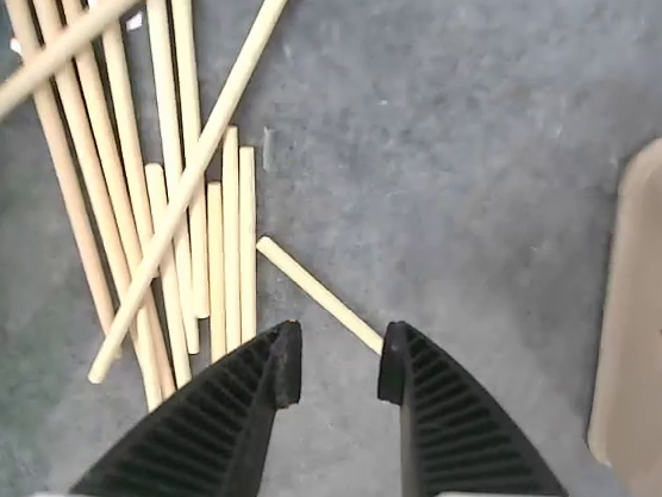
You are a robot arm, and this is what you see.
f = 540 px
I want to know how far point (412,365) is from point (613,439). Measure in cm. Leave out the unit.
15.3

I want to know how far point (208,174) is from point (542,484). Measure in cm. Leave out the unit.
14.0

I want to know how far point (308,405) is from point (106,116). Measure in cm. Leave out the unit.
13.5

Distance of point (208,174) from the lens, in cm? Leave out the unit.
18.5

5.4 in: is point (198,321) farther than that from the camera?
Yes

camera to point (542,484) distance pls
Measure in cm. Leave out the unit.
8.3

